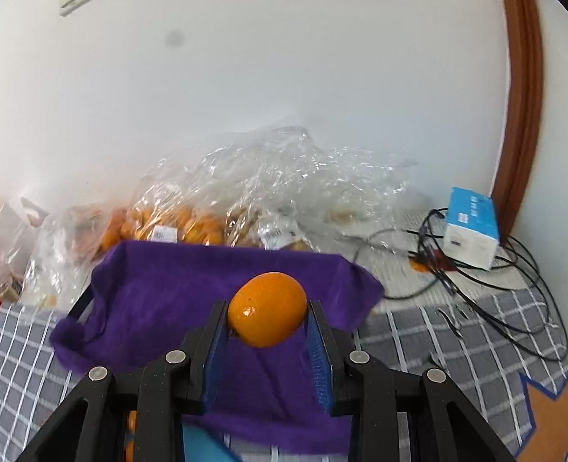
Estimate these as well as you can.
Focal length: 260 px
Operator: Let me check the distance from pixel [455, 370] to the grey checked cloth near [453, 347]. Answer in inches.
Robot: 1.2 inches
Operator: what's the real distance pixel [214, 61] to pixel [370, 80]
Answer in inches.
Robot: 9.4 inches
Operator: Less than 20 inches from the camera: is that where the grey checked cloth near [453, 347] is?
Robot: Yes
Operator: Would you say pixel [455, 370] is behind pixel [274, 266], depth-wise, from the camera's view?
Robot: No
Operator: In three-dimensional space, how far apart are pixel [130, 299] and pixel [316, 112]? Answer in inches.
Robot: 15.1 inches
